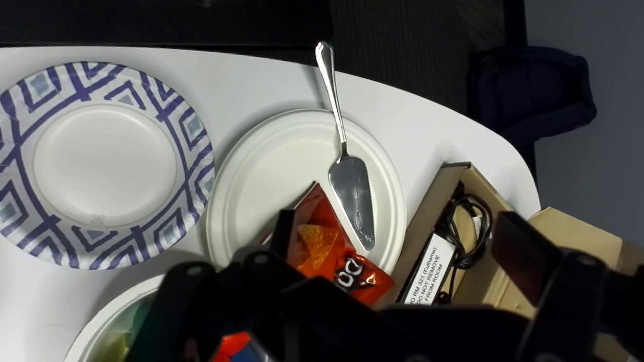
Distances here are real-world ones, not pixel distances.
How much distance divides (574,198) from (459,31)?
77.9cm

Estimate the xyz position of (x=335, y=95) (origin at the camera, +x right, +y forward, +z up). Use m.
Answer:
(0.011, 0.369, 0.088)

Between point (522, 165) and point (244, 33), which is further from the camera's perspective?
point (522, 165)

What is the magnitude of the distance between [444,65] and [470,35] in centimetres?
20.0

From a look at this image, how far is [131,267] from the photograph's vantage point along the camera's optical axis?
0.304 m

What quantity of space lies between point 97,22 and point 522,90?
1.441 m

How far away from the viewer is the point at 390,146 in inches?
17.03

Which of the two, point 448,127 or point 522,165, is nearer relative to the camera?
point 448,127

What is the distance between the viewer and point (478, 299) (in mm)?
445

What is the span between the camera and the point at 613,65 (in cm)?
126.5

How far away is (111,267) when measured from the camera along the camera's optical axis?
260 mm

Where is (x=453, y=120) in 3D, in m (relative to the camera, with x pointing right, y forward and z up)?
(0.168, 0.482, 0.081)

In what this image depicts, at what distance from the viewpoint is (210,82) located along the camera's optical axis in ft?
1.106

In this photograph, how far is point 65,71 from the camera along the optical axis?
25.5 centimetres

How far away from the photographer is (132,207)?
30.0 cm

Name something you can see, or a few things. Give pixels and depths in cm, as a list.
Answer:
- table (417, 131): 45.3 cm
- blue-patterned paper bowl (106, 161): 29.2 cm
- cake knife (352, 196): 39.3 cm
- white plate (261, 171): 34.6 cm

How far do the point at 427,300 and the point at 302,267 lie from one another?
17.2 centimetres

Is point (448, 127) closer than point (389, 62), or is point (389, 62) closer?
point (448, 127)
